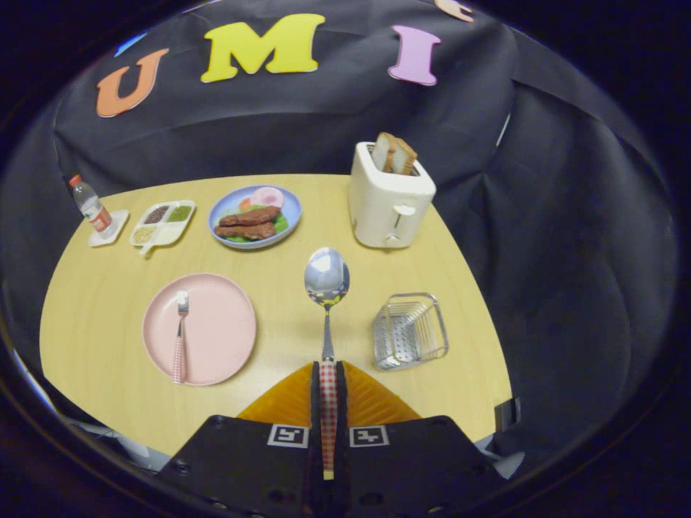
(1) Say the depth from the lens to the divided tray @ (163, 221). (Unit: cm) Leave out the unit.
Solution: 41.5
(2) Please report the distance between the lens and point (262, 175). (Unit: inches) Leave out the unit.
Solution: 24.2
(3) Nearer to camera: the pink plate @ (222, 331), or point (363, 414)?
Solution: point (363, 414)
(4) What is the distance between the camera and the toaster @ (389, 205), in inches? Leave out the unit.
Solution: 14.9
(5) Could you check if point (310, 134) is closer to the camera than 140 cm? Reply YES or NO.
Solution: YES
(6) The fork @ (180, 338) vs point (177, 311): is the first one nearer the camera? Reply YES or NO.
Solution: YES
